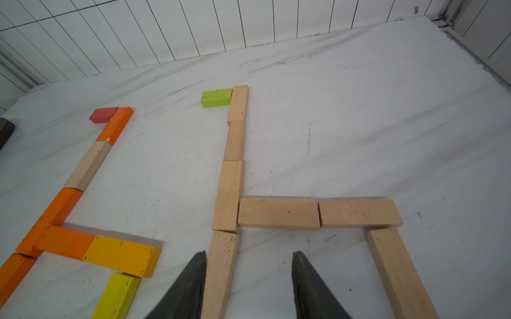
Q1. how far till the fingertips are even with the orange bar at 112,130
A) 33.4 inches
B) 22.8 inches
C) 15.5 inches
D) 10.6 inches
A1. D

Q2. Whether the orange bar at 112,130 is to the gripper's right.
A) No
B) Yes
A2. A

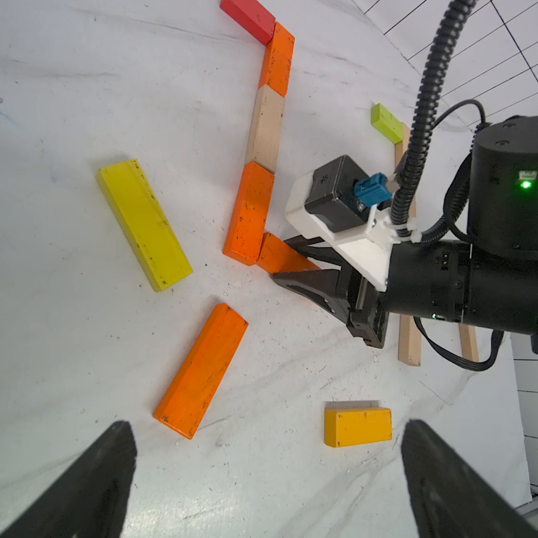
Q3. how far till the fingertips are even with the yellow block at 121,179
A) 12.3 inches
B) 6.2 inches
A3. B

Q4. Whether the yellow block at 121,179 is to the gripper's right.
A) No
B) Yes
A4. A

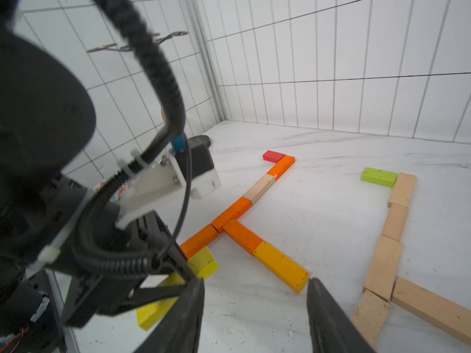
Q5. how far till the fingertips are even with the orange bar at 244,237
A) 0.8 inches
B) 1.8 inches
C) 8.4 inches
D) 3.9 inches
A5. C

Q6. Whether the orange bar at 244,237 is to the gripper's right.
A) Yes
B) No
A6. B

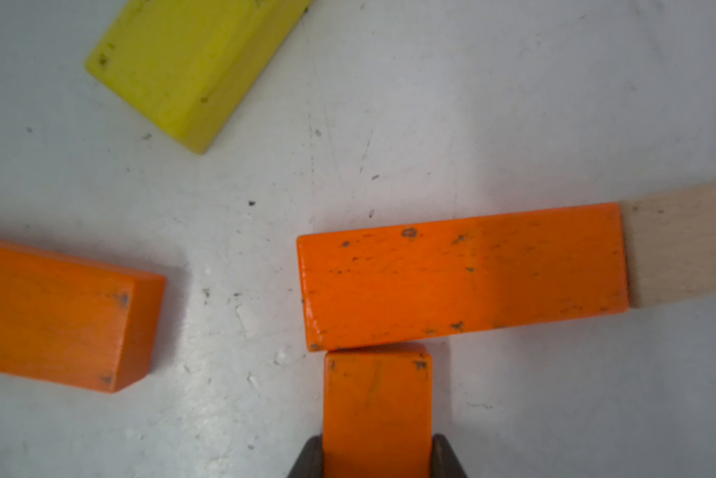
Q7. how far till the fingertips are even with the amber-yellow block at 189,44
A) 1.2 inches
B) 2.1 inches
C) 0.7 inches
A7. A

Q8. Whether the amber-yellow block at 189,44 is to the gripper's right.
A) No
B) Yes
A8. A

